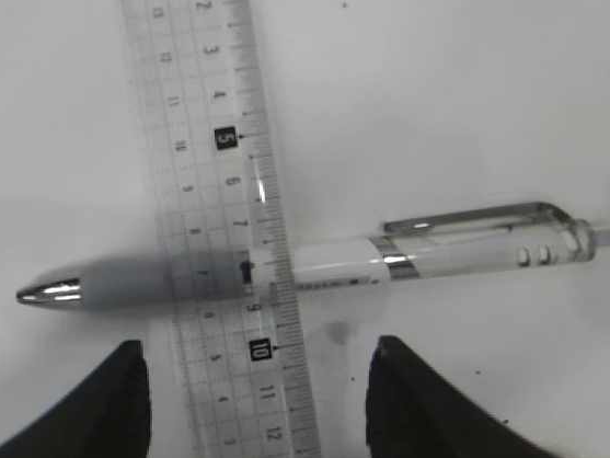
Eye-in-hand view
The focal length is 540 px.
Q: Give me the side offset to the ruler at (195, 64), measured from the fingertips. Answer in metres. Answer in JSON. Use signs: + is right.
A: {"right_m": -0.014}
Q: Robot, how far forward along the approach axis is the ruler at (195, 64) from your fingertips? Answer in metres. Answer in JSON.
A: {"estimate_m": 0.036}
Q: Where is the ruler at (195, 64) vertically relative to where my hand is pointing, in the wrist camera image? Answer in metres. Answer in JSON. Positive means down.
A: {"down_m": -0.058}
